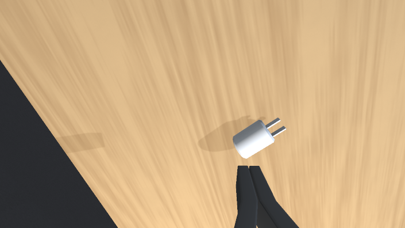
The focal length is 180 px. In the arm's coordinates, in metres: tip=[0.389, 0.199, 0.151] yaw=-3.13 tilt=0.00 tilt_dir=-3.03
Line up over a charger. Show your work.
Charger: at (256, 137)
Where the gripper would land: (231, 118)
Offset right in the image ~ 0.023 m
Offset up in the image ~ -0.010 m
Image right, in the arm's axes = (cos(yaw), sin(yaw)) = (cos(-3.13), sin(-3.13)) = (-1.000, -0.012)
Image up, in the arm's axes = (-sin(yaw), cos(yaw)) = (0.012, -1.000)
Move = offset right * image right + offset up * image up = 0.023 * (-1.000, -0.012) + (-0.010) * (0.012, -1.000) = (-0.023, 0.010) m
New position = tip + move = (0.389, 0.199) + (-0.023, 0.010) = (0.366, 0.209) m
Distance to move = sqrt((-0.023)**2 + 0.010**2) = 0.025 m
Lined up already (within 0.02 m)? 0.025 >= 0.02, so no
